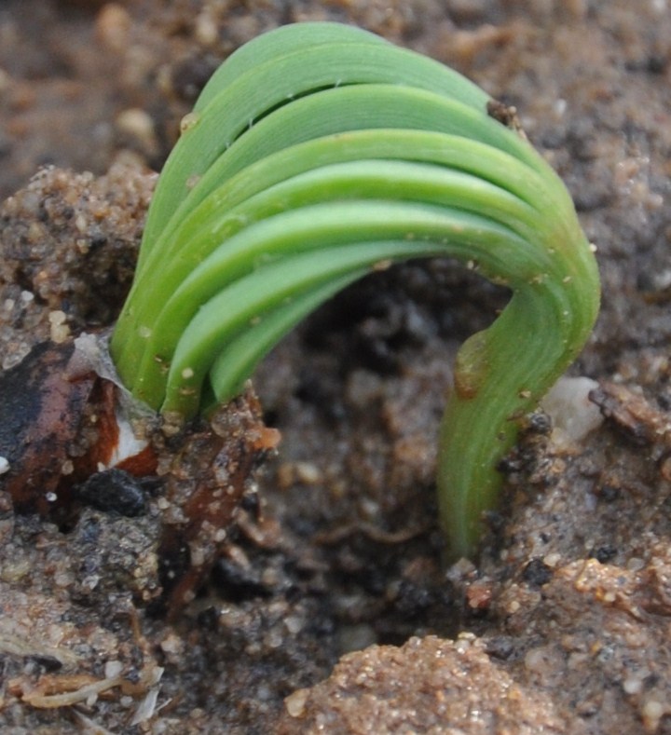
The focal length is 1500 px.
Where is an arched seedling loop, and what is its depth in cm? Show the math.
Pixel: (346, 213)
Endpoints: (167, 165), (592, 325)
Size in pixels = sqrt((592 - 167)**2 + (325 - 165)**2) = 454 px
Physical size ~ 2.1 cm
Distance from the camera = focal length * physical size / size in pixels = 1500 * 2.1 / 454 = 6.9 cm
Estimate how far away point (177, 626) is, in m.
0.082
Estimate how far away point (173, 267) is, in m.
0.070
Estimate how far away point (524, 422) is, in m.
0.079
